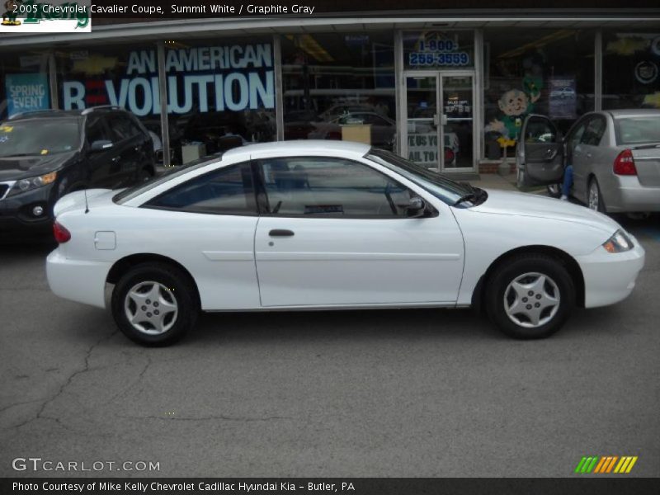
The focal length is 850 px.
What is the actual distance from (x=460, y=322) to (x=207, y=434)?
9.03 feet

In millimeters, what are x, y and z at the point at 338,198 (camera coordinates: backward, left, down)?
(-6418, -65, -370)

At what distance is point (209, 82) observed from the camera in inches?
690

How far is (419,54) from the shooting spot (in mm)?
16797

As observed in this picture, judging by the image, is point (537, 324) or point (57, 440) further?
point (537, 324)

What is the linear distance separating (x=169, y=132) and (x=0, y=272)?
353 inches

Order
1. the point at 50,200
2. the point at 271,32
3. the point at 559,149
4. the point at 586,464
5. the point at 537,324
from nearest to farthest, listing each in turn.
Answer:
1. the point at 586,464
2. the point at 537,324
3. the point at 50,200
4. the point at 559,149
5. the point at 271,32

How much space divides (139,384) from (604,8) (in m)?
12.9

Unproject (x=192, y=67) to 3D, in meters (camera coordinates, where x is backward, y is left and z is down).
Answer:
(-17.58, 2.84, -3.73)

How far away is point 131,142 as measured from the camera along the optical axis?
1261 cm

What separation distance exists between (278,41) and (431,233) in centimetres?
1171

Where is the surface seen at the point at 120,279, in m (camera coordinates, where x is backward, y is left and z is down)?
(-6.54, 1.61, 0.24)

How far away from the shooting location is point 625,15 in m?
15.7

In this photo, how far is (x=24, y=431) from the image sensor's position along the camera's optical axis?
16.5 ft

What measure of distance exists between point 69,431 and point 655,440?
3324 mm

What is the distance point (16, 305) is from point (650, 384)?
5.62 meters

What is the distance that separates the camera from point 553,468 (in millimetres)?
4340

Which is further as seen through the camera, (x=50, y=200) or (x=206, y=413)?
(x=50, y=200)

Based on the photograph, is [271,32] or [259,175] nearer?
[259,175]

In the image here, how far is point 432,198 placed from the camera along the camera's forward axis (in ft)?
20.8

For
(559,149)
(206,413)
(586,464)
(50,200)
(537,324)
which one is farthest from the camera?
(559,149)

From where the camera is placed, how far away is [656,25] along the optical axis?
53.7 ft

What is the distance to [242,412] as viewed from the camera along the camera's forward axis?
5.21 m
